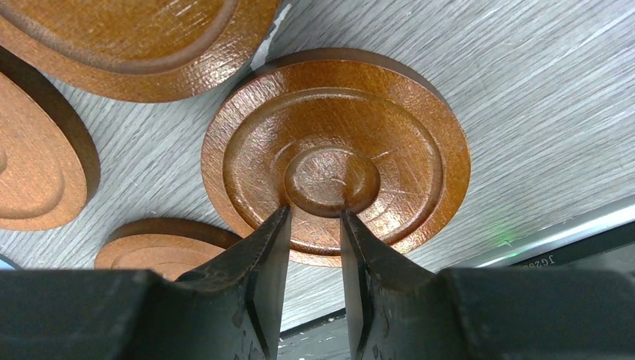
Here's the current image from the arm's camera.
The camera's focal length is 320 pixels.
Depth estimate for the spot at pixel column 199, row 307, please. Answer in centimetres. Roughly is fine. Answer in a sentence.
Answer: Along the camera's viewing axis, the spot at pixel column 199, row 307 is 5 cm out.
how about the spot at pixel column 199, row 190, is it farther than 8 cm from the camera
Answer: Yes
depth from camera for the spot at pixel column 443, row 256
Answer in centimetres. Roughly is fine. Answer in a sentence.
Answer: The distance from the camera to the spot at pixel column 443, row 256 is 18 cm.
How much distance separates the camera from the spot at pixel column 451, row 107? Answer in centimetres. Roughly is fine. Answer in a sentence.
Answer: The distance from the camera to the spot at pixel column 451, row 107 is 12 cm.
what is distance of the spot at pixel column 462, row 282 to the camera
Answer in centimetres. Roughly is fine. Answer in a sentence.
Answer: The picture puts the spot at pixel column 462, row 282 at a depth of 3 cm.
